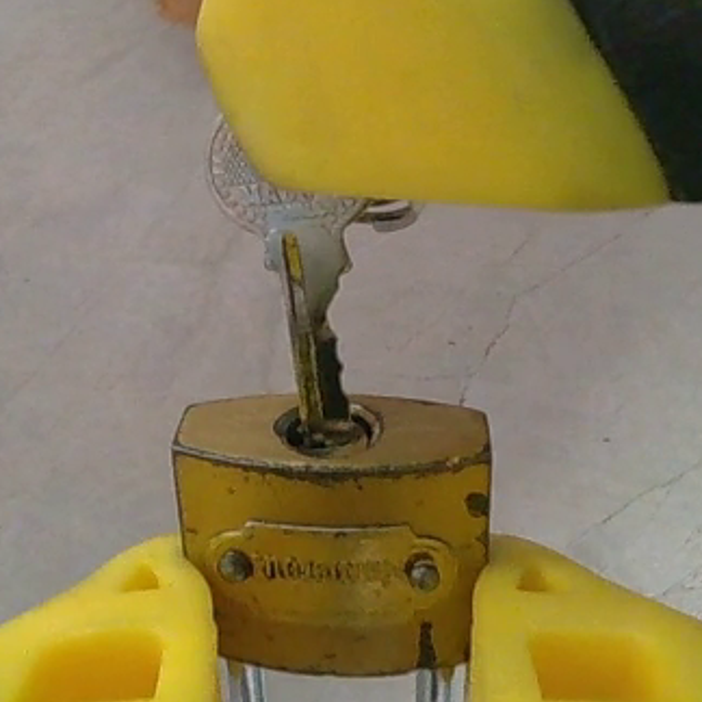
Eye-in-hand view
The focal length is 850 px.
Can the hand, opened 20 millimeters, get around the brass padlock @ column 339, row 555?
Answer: nope
